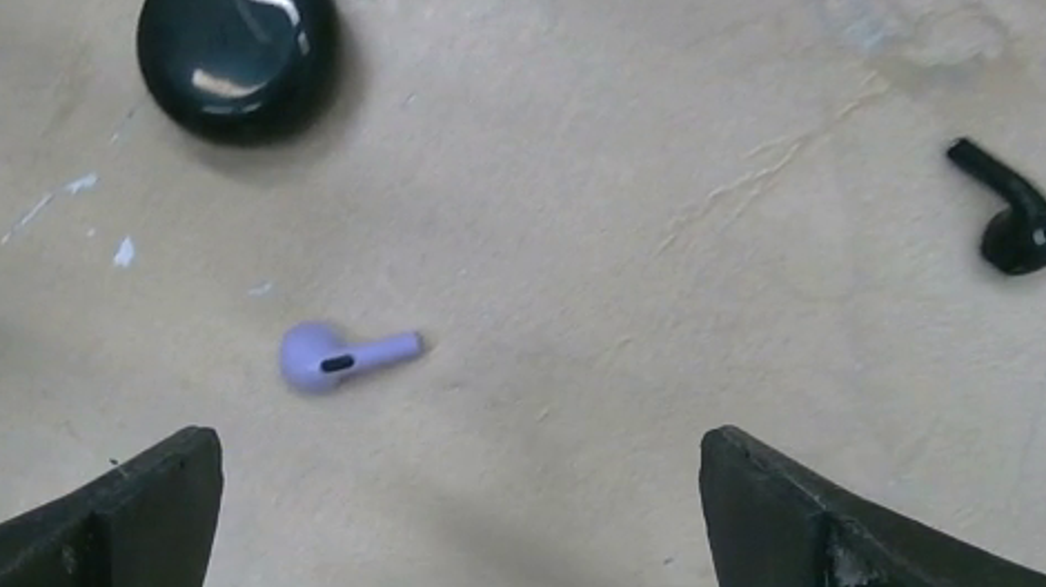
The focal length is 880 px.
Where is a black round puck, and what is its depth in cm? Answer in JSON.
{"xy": [234, 38], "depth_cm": 19.6}
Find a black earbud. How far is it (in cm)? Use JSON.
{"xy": [1013, 219], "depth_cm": 18.5}
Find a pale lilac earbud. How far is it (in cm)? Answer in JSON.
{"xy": [343, 354], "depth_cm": 20.0}
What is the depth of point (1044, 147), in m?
0.192
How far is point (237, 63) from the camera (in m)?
0.196
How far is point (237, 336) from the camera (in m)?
0.215
